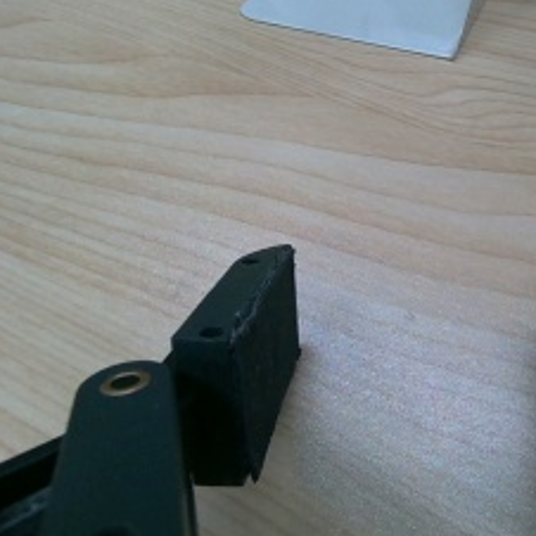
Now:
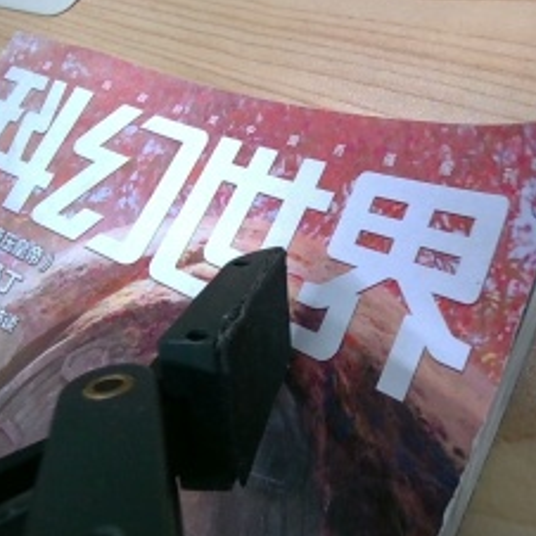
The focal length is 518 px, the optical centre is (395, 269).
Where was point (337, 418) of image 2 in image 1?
moved
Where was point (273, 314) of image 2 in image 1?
on the gripper
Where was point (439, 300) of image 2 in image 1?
moved
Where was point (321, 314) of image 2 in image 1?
moved
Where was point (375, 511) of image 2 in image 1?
moved
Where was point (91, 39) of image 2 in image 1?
out of view
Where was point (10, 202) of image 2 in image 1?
out of view
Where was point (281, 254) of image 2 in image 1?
on the gripper
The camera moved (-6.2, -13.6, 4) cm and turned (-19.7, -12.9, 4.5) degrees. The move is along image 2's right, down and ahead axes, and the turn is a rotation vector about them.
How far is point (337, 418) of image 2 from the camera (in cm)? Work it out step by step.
Match in image 1: it moved, so can't triangulate
Depth ≈ 9.5 cm
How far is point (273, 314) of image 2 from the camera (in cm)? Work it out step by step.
Match in image 1: it moves with the camera, so can't triangulate
Depth ≈ 8.2 cm
